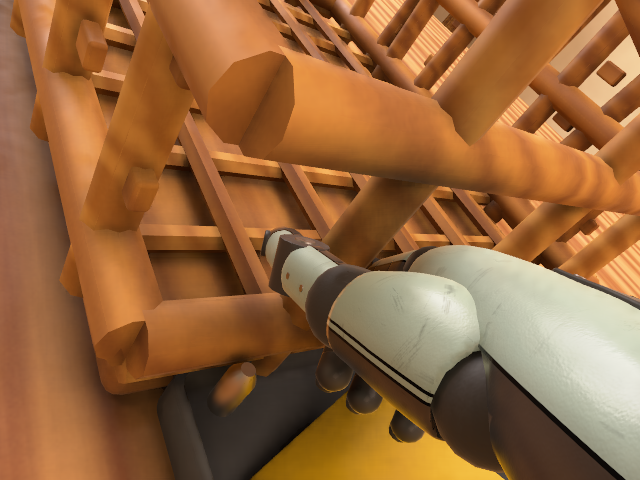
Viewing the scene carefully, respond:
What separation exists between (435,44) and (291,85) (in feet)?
3.902

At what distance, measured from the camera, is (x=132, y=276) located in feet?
0.549

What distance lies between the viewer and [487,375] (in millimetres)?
80

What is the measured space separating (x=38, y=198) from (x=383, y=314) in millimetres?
219

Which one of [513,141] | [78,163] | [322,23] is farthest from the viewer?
[322,23]

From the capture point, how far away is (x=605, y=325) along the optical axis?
0.230 ft

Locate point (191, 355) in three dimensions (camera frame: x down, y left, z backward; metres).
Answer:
(0.040, 0.045, -0.167)

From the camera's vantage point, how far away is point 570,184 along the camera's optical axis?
19.8 cm

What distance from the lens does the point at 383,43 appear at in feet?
1.979

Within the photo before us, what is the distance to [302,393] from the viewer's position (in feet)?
0.805

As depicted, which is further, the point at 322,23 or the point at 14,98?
the point at 322,23

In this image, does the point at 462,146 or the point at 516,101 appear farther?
the point at 516,101

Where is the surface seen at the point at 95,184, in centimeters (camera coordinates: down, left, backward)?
(-1.9, 7.8, -16.7)

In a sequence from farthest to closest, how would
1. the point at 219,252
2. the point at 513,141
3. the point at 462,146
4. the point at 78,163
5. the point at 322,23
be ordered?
1. the point at 322,23
2. the point at 219,252
3. the point at 78,163
4. the point at 513,141
5. the point at 462,146

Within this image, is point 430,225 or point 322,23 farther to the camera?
point 322,23

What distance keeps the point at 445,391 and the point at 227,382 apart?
0.109m

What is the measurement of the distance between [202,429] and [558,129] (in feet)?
9.218

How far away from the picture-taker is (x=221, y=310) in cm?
17.8

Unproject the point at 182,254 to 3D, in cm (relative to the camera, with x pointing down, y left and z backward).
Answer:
(0.7, 6.8, -23.7)

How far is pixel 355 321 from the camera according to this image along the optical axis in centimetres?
10.6

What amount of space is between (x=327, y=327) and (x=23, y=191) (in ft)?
0.679

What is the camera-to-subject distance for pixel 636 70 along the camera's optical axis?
2.313m

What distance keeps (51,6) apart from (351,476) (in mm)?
281
